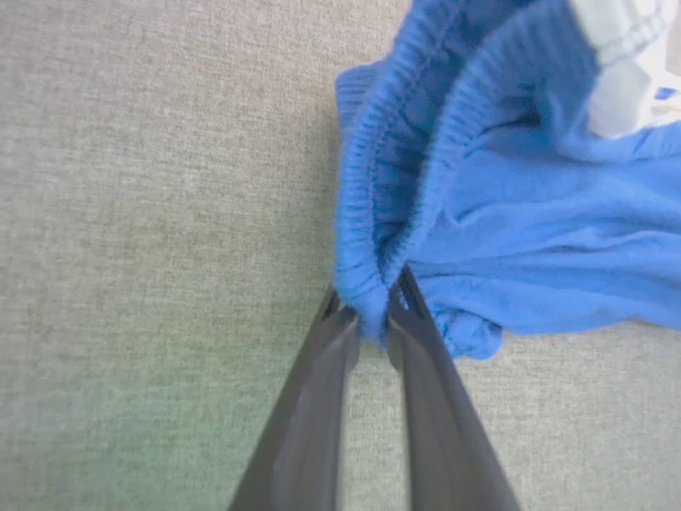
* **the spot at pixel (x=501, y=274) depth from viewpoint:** 134 mm
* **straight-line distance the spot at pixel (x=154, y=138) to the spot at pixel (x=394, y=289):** 91 mm
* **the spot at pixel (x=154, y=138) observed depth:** 114 mm
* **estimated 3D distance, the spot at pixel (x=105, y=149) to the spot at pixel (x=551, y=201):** 159 mm
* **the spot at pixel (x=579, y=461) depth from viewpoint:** 148 mm
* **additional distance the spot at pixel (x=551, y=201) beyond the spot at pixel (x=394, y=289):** 37 mm
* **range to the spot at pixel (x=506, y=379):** 139 mm
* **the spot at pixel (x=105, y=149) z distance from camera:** 110 mm
